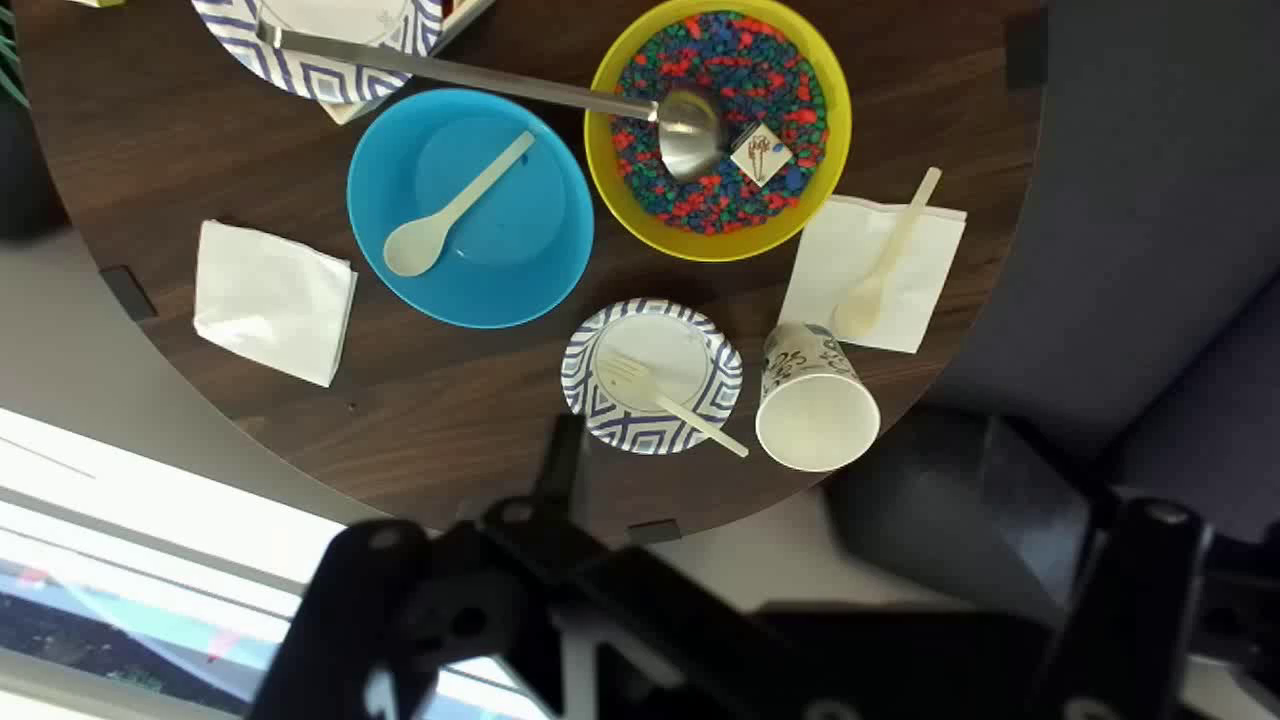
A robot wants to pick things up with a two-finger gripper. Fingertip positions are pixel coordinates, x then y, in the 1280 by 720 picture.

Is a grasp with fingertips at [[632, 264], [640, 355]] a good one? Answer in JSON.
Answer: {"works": true}

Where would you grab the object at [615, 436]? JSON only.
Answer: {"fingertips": [[644, 273], [664, 366]]}

